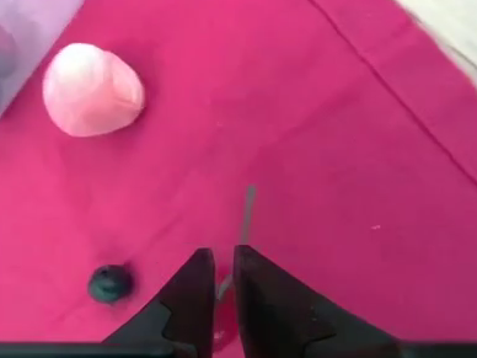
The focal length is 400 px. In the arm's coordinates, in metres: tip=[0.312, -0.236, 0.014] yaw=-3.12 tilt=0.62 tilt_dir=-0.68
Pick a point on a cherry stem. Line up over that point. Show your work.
Cherry stem: pixel (247, 217)
Spot straight below the gripper: (243, 256)
Gap right in the image ≈ 0.001 m
Gap up in the image ≈ 0.012 m
Image right, in the arm's axes = (cos(yaw), sin(yaw)) = (cos(-3.12), sin(-3.12)) = (-1.000, -0.022)
Image up, in the arm's axes = (-sin(yaw), cos(yaw)) = (0.022, -1.000)
Move = gap right * image right + gap up * image up = 0.001 * (-1.000, -0.022) + 0.012 * (0.022, -1.000) = (-0.001, -0.012) m
Goal = tip + move = (0.312, -0.236) + (-0.001, -0.012) = (0.311, -0.248) m
Length of the move = sqrt((-0.001)^2 + (-0.012)^2) = 0.012 m
Already lined up (within 0.02 m)? 0.012 < 0.02, so yes
